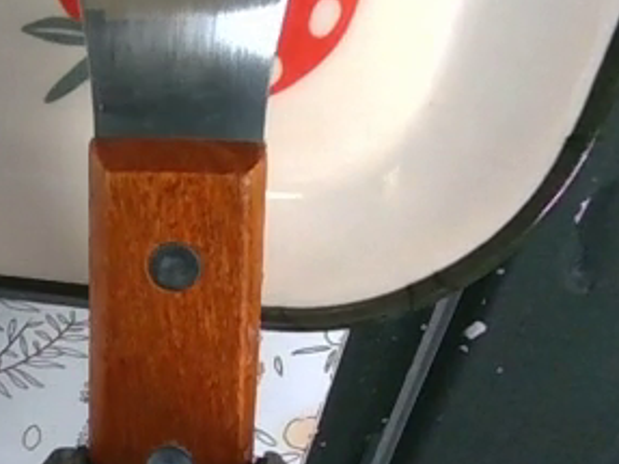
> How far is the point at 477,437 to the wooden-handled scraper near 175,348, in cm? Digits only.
10.4
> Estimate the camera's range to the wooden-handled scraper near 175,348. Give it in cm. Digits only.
12.3
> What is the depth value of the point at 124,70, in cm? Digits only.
11.8
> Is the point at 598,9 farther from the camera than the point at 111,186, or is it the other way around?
point at 598,9
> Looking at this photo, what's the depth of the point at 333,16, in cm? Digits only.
14.8
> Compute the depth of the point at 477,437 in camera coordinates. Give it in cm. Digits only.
20.7
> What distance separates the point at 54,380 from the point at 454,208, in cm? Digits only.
9.1
